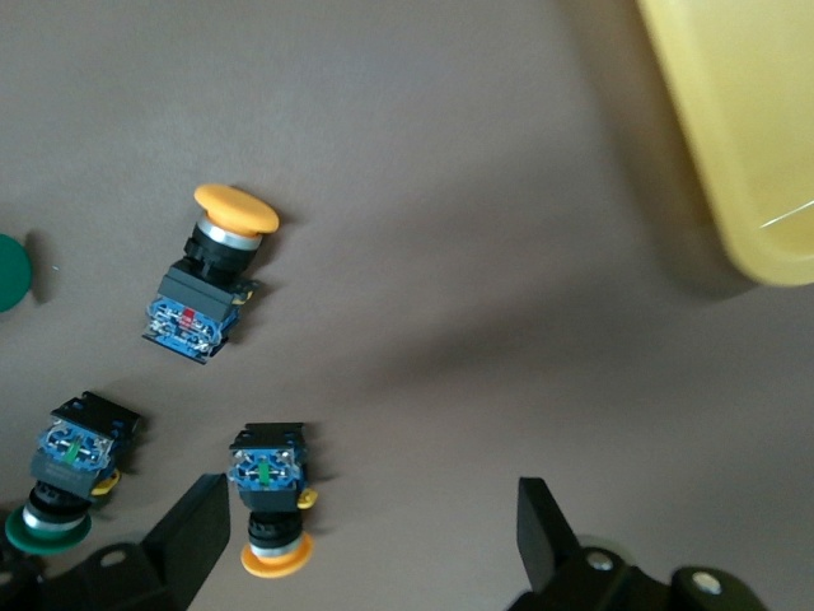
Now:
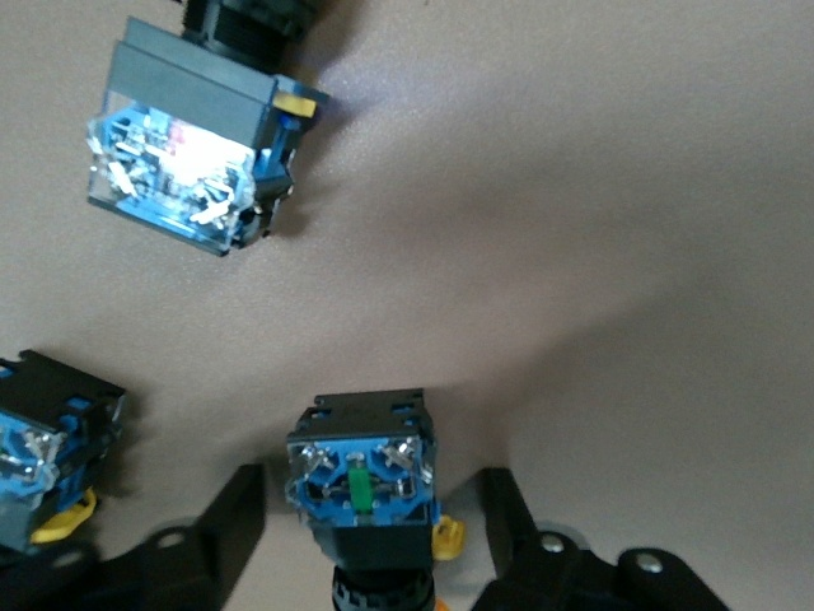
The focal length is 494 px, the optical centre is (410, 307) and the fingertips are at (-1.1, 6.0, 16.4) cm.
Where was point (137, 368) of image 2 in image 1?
[149, 403]
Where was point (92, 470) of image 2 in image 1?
[117, 458]
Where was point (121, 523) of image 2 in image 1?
[131, 489]
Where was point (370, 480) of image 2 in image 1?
[269, 468]
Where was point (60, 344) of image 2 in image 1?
[105, 388]
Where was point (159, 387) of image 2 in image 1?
[160, 414]
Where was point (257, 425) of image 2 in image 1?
[213, 437]
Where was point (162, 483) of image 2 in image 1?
[156, 466]
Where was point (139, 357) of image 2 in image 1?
[150, 397]
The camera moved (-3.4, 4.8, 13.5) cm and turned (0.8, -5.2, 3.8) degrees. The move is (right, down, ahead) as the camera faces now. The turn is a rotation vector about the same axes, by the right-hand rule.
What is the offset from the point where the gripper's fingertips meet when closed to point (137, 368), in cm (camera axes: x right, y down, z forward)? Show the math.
Match in image 1: (149, 403)
Lens distortion: small
Corrected for the turn = (149, 403) rotated by (-0.8, 5.2, -3.8) degrees = (210, 421)
Disparity in x = 210 - 137 = 73 px
Pixels from centre = 210 - 410 = -200 px
Depth = (focal length * move right - pixels from centre * move ahead) / disparity = (494 * (-3.4) - (-200) * 13.5) / 73 = (-1679.6 - (-2700)) / 73 = 1020.4 / 73 = 14.0 cm
Right of the camera = (x - centre x) * depth / focal length = (137 - 410) * 14.0 / 494 = -7.7 cm
Down from the camera = (y - centre y) * depth / focal length = (368 - 307) * 14.0 / 494 = 1.7 cm
Offset = (right, down, depth) - fingertips = (-7.7, 1.7, 14.0) - (-1.1, 6.0, 16.4) = (-6.6, -4.3, -2.4) cm
Between the fingers? no
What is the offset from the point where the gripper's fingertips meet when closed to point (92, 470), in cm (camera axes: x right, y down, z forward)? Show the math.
Match in image 1: (117, 458)
Lens distortion: small
Corrected for the turn = (117, 458) rotated by (-0.8, 5.2, -3.8) degrees = (184, 475)
Disparity in x = 184 - 92 = 92 px
Pixels from centre = 184 - 410 = -226 px
Depth = (focal length * move right - pixels from centre * move ahead) / disparity = (494 * (-3.4) - (-226) * 13.5) / 92 = (-1679.6 - (-3051)) / 92 = 1371.4 / 92 = 14.9 cm
Right of the camera = (x - centre x) * depth / focal length = (92 - 410) * 14.9 / 494 = -9.6 cm
Down from the camera = (y - centre y) * depth / focal length = (470 - 307) * 14.9 / 494 = 4.9 cm
Offset = (right, down, depth) - fingertips = (-9.6, 4.9, 14.9) - (-1.1, 6.0, 16.4) = (-8.5, -1.1, -1.5) cm
Between the fingers? no
